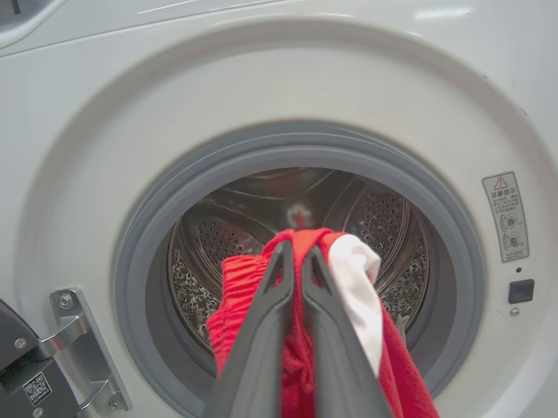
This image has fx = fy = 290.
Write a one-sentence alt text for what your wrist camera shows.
A gripper holds a piece of red and white fabric in front of the open drum of a white washing machine.
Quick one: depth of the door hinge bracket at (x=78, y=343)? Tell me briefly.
It's about 25.0 centimetres away.
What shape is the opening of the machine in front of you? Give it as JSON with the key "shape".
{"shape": "round"}
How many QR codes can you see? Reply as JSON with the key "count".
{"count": 1}
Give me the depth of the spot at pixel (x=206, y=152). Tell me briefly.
It's about 19.9 centimetres away.
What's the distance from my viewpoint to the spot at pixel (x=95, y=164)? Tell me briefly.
Around 20.7 centimetres.
